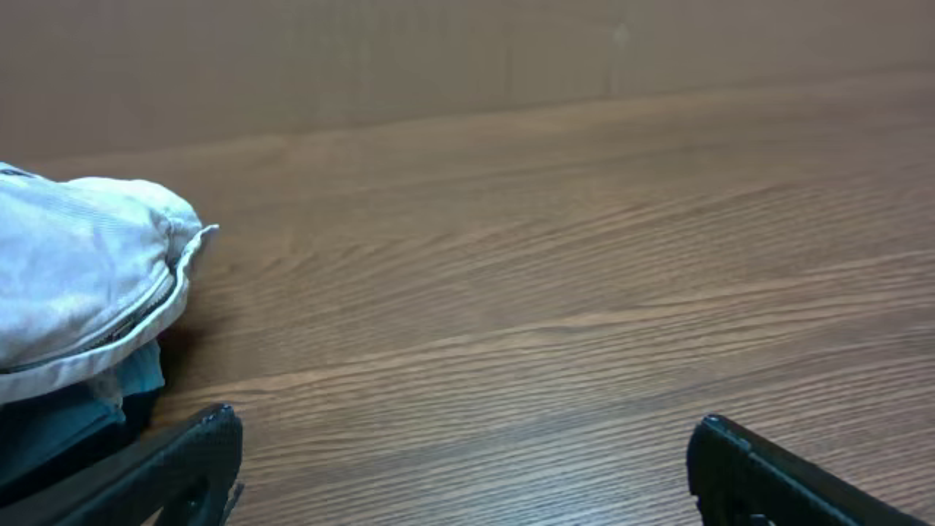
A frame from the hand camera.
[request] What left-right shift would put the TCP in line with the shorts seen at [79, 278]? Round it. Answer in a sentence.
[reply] Centering the tool tip on the shorts seen at [79, 278] calls for a sideways translation of 0.16m left.
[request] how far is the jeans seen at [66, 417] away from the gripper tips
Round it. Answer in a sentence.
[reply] The straight-line distance between the gripper tips and the jeans seen at [66, 417] is 0.22m.
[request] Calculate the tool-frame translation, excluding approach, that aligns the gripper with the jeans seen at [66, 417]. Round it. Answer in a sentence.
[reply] In the gripper's own frame, pointing the fingers straight at the jeans seen at [66, 417] calls for a shift of 0.18m left and 0.08m down.
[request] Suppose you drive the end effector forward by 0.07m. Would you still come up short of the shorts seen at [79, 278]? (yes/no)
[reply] Yes.
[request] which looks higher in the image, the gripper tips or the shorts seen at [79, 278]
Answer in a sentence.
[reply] The shorts seen at [79, 278] is higher in the image.
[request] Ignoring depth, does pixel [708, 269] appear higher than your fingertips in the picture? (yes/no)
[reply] Yes.
